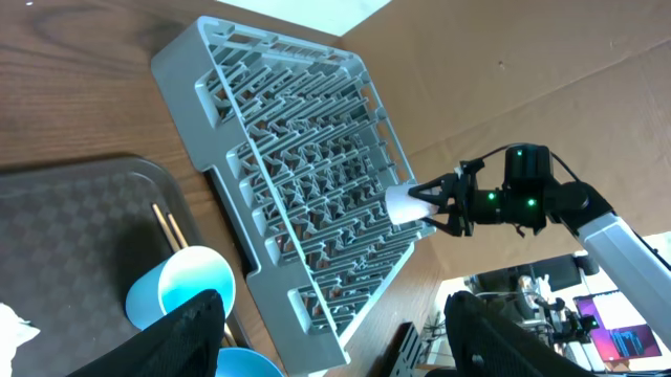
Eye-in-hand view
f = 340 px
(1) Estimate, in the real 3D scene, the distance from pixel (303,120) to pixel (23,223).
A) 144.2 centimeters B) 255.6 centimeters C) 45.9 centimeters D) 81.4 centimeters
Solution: C)
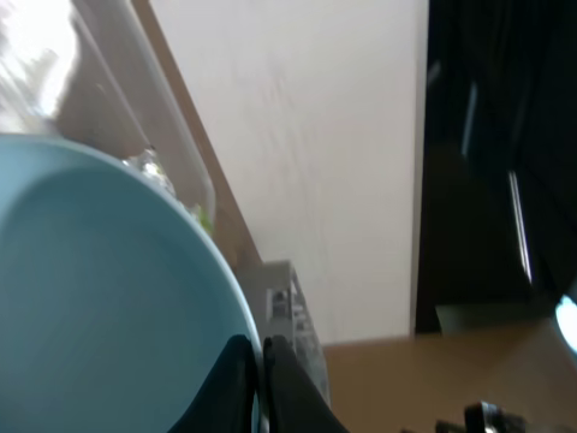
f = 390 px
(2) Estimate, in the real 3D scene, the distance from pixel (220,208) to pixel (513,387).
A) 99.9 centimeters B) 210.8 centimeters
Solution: A)
